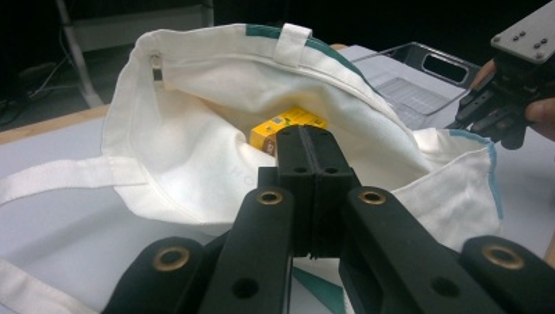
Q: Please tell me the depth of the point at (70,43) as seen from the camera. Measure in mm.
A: 1469 millimetres
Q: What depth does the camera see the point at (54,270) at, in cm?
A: 25.5 centimetres
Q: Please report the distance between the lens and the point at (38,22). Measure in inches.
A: 65.0 inches
